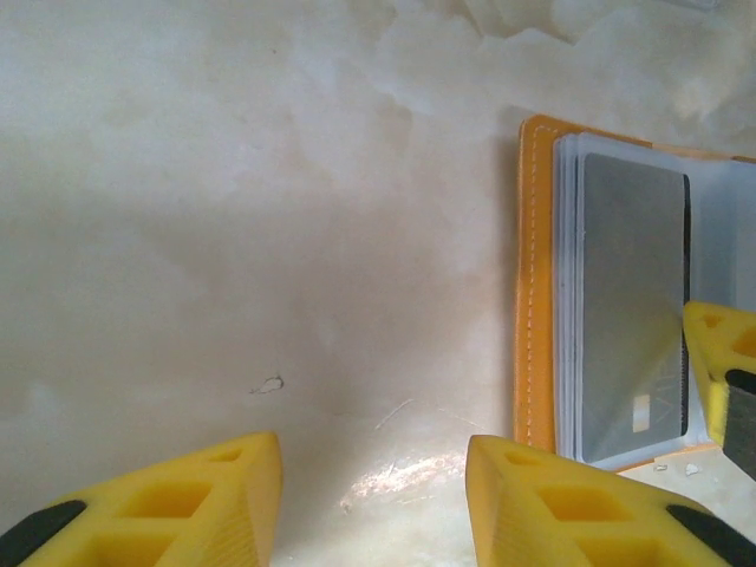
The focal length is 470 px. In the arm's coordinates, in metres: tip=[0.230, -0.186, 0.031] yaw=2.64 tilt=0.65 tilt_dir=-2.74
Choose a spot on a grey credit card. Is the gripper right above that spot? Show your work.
Grey credit card: at (636, 212)
Going straight down, the gripper lands at: (339, 432)
Error right in the picture ~ 0.087 m
Error up in the picture ~ 0.059 m
Picture right, in the arm's axes = (cos(yaw), sin(yaw)) = (cos(2.64), sin(2.64)) = (-0.877, 0.481)
Picture up, in the arm's axes = (-sin(yaw), cos(yaw)) = (-0.481, -0.877)
Move = error right * picture right + error up * picture up = 0.087 * (-0.877, 0.481) + 0.059 * (-0.481, -0.877) = (-0.105, -0.010) m
Goal = tip + move = (0.230, -0.186) + (-0.105, -0.010) = (0.125, -0.196) m
Length of the move = sqrt((-0.105)**2 + (-0.010)**2) = 0.105 m
Lined up (within 0.02 m)? 0.105 >= 0.02, so no
